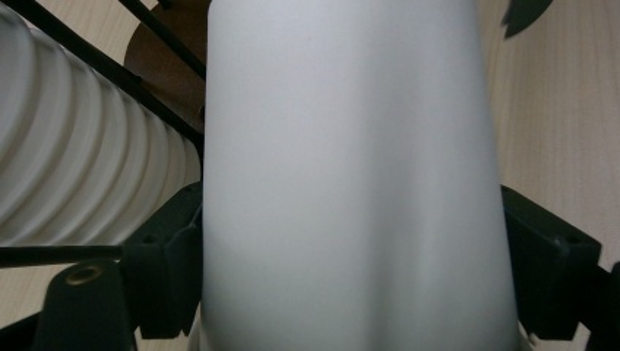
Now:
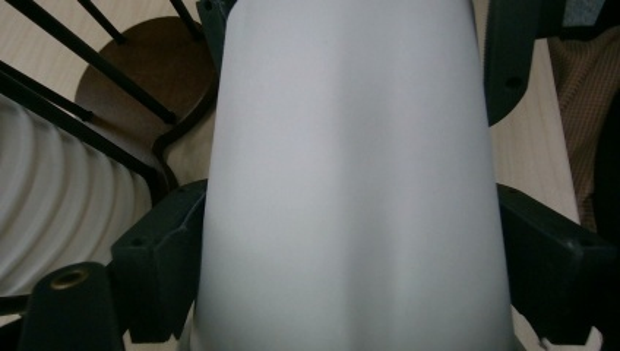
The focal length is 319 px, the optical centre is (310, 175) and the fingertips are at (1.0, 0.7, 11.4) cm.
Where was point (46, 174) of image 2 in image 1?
[112, 134]
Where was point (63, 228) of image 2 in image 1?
[126, 187]
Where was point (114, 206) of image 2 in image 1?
[169, 170]
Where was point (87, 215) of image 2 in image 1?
[145, 176]
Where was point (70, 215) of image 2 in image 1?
[132, 175]
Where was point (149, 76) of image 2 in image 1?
[195, 42]
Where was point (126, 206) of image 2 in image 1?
[179, 170]
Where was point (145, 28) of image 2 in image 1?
out of view
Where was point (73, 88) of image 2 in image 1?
[122, 52]
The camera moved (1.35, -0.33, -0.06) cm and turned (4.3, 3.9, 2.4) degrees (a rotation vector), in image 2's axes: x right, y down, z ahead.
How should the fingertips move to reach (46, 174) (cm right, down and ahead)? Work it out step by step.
Match in image 1: (112, 134)
Lens distortion: small
With the camera's turn undone = (112, 134) rotated by (-4.3, -3.9, -2.4) degrees = (81, 166)
Parallax in x = 81 - 46 = 35 px
Pixels from centre = 81 - 310 = -229 px
Depth = (focal length * move right - pixels from centre * move ahead) / parallax = (319 * 1.35 - (-229) * (-0.06)) / 35 = (430.65 - 13.74) / 35 = 416.91 / 35 = 11.9 cm
Right of the camera ~ -10.0 cm
Down from the camera ~ 0.0 cm
Offset = (right, down, depth) - fingertips = (-10.0, 0.0, 11.9) - (1.0, 0.7, 11.4) = (-11.0, -0.7, 0.5) cm
Between the fingers? no
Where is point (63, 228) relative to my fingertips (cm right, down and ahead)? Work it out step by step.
Match in image 1: (126, 187)
Lens distortion: small
With the camera's turn undone = (126, 187) rotated by (-4.3, -3.9, -2.4) degrees = (96, 221)
Parallax in x = 96 - 63 = 33 px
Pixels from centre = 96 - 310 = -214 px
Depth = (focal length * move right - pixels from centre * move ahead) / parallax = (319 * 1.35 - (-214) * (-0.06)) / 33 = (430.65 - 12.84) / 33 = 417.81 / 33 = 12.7 cm
Right of the camera ~ -10.0 cm
Down from the camera ~ 2.1 cm
Offset = (right, down, depth) - fingertips = (-10.0, 2.1, 12.7) - (1.0, 0.7, 11.4) = (-11.0, 1.4, 1.3) cm
Between the fingers? no
